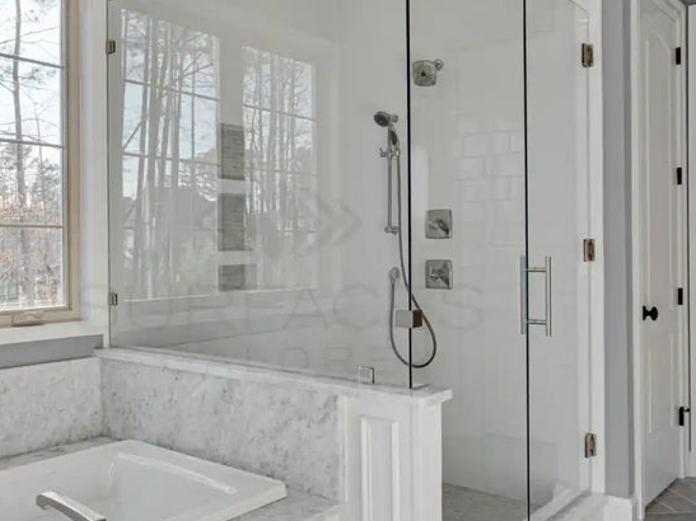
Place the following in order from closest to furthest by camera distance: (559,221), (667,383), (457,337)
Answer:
(457,337)
(559,221)
(667,383)

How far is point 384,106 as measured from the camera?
7.31 feet

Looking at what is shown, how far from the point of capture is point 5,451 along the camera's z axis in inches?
95.9

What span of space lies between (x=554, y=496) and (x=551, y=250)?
96 cm

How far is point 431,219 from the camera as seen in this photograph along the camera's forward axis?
2.37m

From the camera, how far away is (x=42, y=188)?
2631mm

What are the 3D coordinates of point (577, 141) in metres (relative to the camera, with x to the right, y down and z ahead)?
(0.94, -0.50, 3.12)

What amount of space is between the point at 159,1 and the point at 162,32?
0.40 ft

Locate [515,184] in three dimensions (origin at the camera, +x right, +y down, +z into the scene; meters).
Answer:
(0.61, -0.28, 2.77)

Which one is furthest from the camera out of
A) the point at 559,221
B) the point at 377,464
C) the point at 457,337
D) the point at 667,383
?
the point at 667,383

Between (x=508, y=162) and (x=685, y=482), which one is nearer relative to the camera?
(x=508, y=162)

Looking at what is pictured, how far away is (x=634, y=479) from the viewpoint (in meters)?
3.16

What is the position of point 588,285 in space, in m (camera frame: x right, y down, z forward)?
(1.00, 0.10, 3.17)

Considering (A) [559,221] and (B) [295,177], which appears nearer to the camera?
(B) [295,177]

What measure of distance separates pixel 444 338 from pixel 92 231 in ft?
4.55

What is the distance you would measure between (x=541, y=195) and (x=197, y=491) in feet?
5.54

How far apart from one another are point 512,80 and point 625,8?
2.42ft

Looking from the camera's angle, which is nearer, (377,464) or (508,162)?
(377,464)

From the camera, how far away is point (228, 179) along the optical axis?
2.49 meters

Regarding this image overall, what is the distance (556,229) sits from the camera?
2997 millimetres

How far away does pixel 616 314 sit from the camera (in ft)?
10.2

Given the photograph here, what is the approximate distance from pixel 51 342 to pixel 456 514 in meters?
1.54

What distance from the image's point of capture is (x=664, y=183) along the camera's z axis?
3.61m
